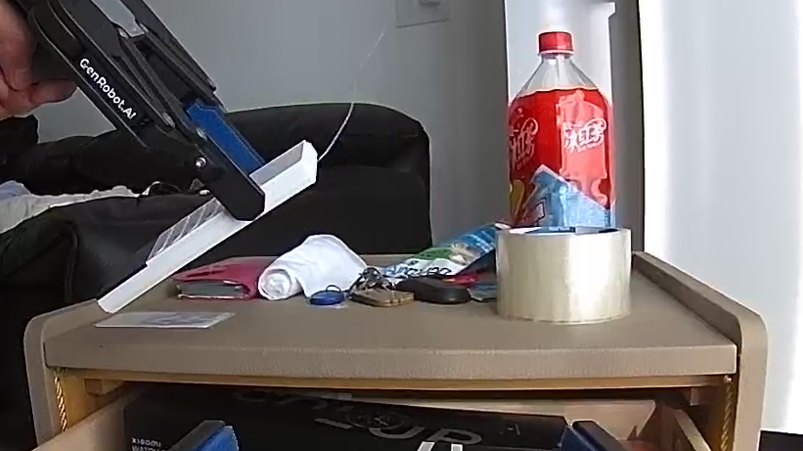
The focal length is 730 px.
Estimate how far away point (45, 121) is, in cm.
290.3
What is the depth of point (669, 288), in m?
0.522
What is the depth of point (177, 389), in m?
0.437
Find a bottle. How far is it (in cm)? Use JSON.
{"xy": [561, 136], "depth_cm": 56.7}
